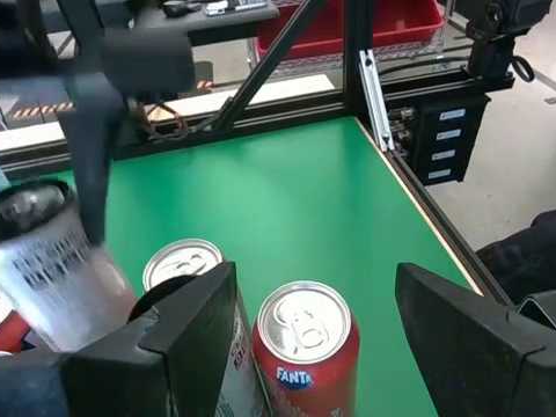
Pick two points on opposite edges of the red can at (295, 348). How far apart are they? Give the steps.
Actual size ~ 6.1 cm
Edge pixels: (253, 348), (359, 348)
Apparent size = 359 - 253 = 106 px
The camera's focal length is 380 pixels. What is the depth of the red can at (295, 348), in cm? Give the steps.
Distance from the camera = focal length * actual size / apparent size = 380 * 6.1 / 106 = 21.9 cm
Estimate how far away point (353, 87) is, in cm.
58.1
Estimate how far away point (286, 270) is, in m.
0.399
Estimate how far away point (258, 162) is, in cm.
54.7
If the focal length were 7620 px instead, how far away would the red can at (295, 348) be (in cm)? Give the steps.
Distance from the camera = focal length * actual size / apparent size = 7620 * 6.1 / 106 = 438.5 cm
